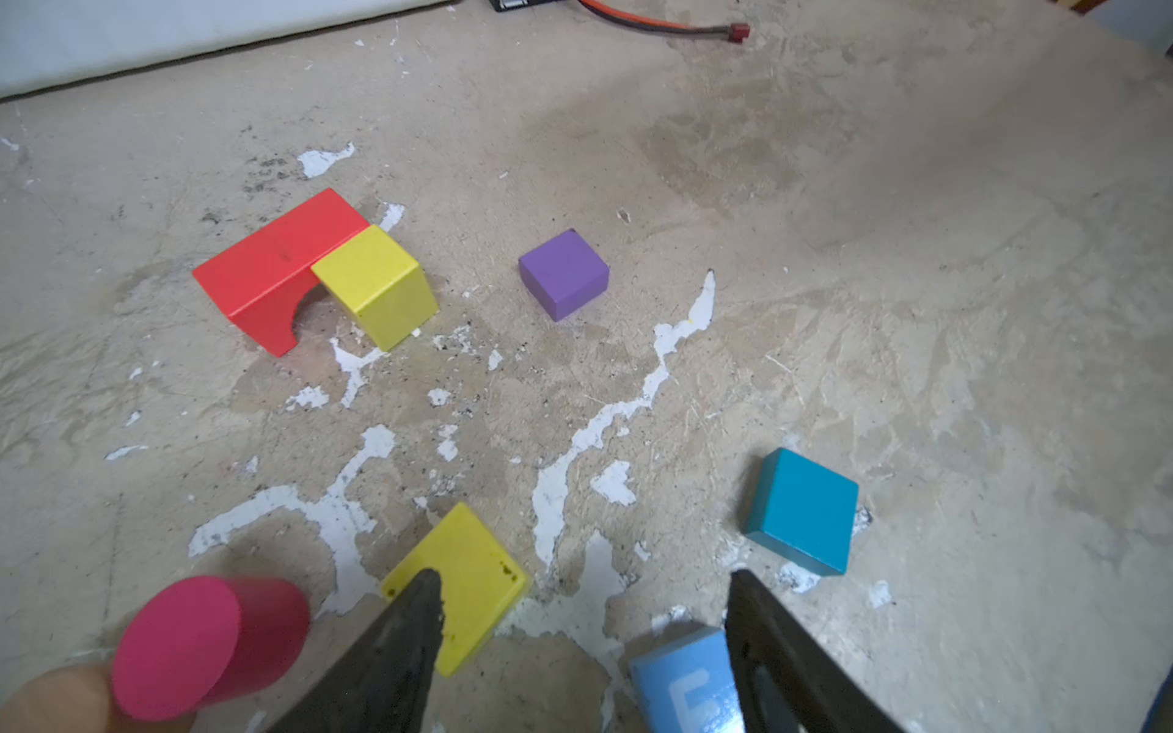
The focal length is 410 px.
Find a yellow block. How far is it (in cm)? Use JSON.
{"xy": [486, 581], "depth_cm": 11.4}
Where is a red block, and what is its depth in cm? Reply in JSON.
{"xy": [258, 278], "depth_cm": 15.5}
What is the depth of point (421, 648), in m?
0.082
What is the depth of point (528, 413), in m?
0.167
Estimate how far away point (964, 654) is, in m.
0.136
